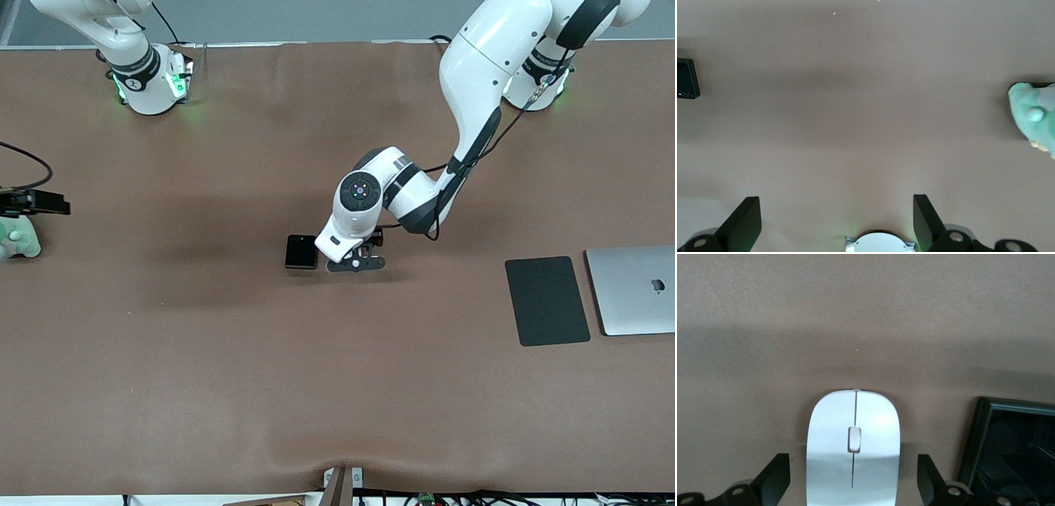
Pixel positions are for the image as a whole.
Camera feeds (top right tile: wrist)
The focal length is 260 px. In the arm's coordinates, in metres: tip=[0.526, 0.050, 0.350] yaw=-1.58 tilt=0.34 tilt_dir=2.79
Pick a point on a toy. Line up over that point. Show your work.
Toy: at (1044, 117)
Spot straight below the gripper: (868, 58)
Offset right in the picture ≈ 0.280 m
Offset up in the picture ≈ -0.062 m
Picture right, in the arm's axes = (cos(yaw), sin(yaw)) = (cos(-1.58), sin(-1.58)) = (-0.009, -1.000)
Picture up, in the arm's axes = (-sin(yaw), cos(yaw)) = (1.000, -0.009)
Move = offset right × picture right + offset up × picture up = 0.280 × (-0.009, -1.000) + (-0.062) × (1.000, -0.009) = (-0.065, -0.279) m
New position = tip + move = (0.526, 0.050) + (-0.065, -0.279) = (0.461, -0.229) m
Distance to move = √((-0.065)² + (-0.279)²) = 0.286 m
Lined up before moving (within 0.02 m)? 0.286 ≥ 0.02, so no
